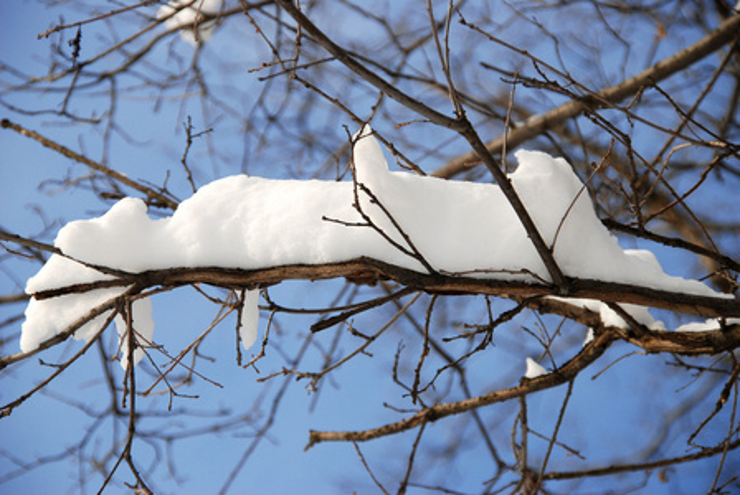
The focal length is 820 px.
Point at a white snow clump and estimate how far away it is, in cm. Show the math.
Position in the image: (308, 236)
Edges: (30, 281), (704, 286)
Size in pixels = √((704 − 30)² + (286 − 281)²) = 674 px
Actual size ≈ 72.0 cm
Depth = focal length × actual size / size in pixels = 820 × 72.0 / 674 = 87.6 cm
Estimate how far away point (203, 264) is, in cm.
89.2
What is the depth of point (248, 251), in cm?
87.3
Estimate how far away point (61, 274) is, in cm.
94.0
